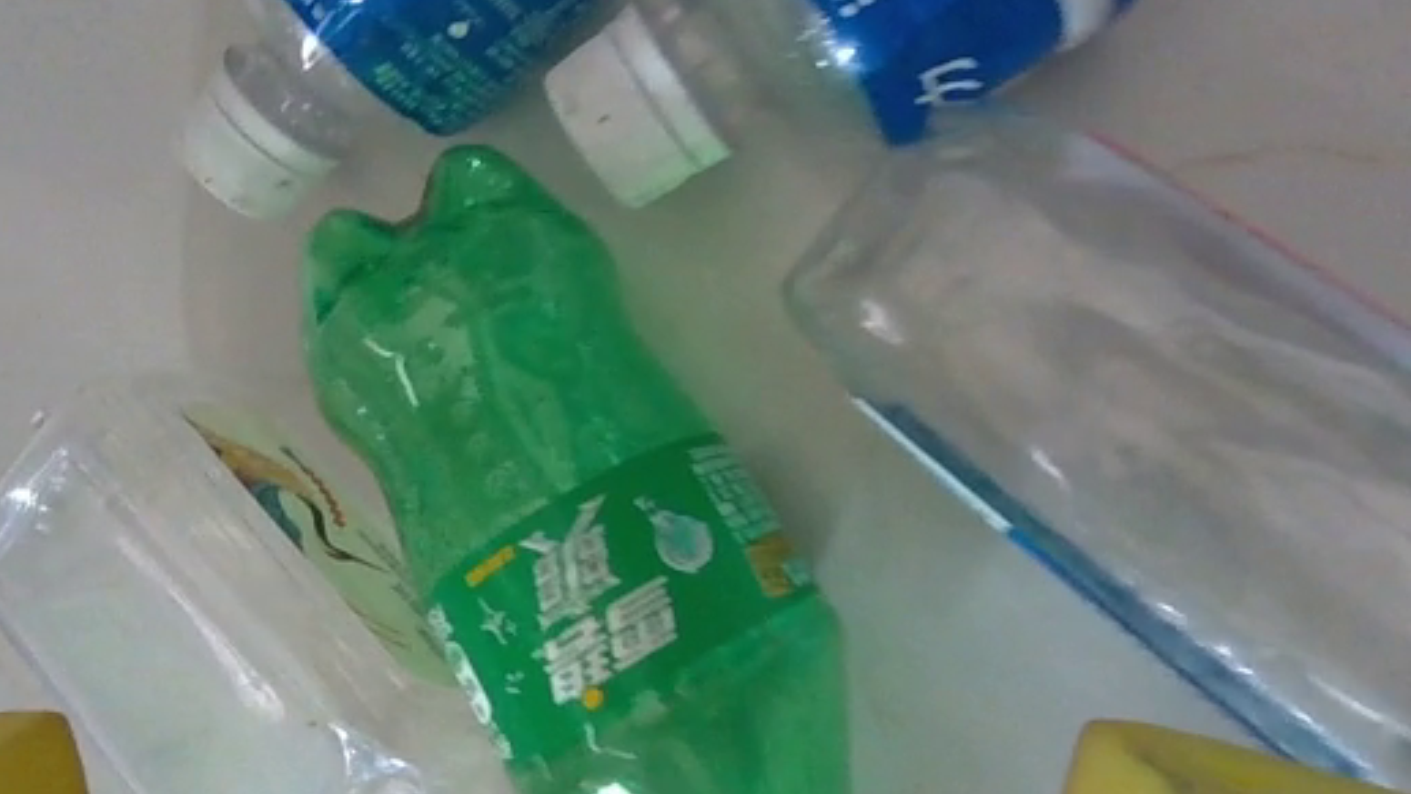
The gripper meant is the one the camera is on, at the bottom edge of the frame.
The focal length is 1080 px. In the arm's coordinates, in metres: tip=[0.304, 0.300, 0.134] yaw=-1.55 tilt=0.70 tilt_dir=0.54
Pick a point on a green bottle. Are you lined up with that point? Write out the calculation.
Green bottle: at (634, 628)
Spot straight below the gripper: (752, 668)
Gap right in the image: about -0.015 m
Gap up in the image: about 0.006 m
Image right, in the arm's axes = (cos(yaw), sin(yaw)) = (cos(-1.55), sin(-1.55)) = (0.021, -1.000)
Image up, in the arm's axes = (-sin(yaw), cos(yaw)) = (1.000, 0.021)
Move = gap right * image right + gap up * image up = -0.015 * (0.021, -1.000) + 0.006 * (1.000, 0.021) = (0.006, 0.015) m
New position = tip + move = (0.304, 0.300) + (0.006, 0.015) = (0.310, 0.315) m
Distance to move = sqrt(0.006^2 + 0.015^2) = 0.016 m
Lined up (within 0.02 m)? 0.016 < 0.02, so yes
